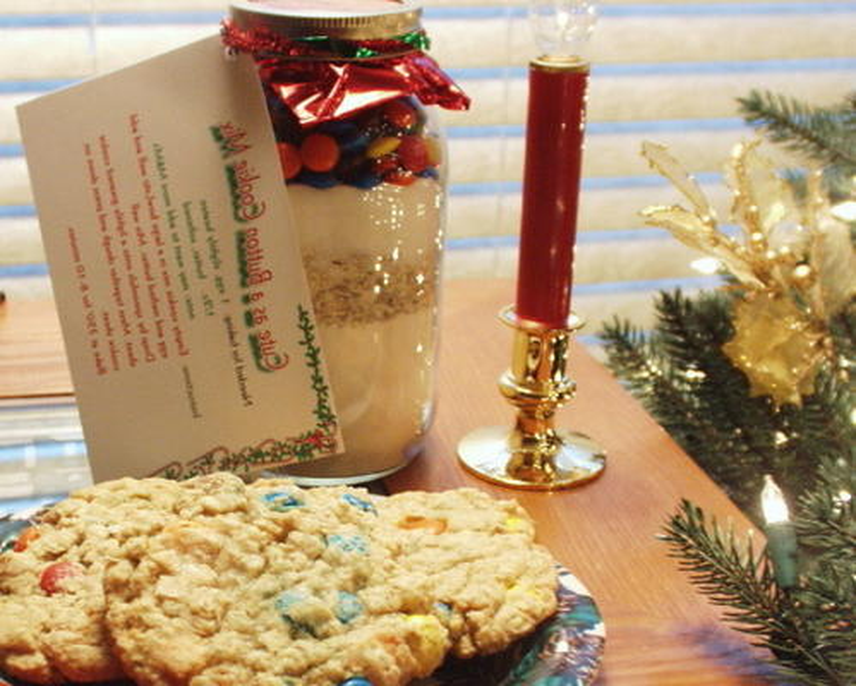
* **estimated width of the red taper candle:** 2 centimetres.
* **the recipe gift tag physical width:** 9 centimetres.
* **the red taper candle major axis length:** 10 centimetres.
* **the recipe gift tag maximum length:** 15 centimetres.
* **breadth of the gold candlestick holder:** 6 centimetres.
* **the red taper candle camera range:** 71 centimetres.
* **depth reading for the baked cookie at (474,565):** 62 centimetres.
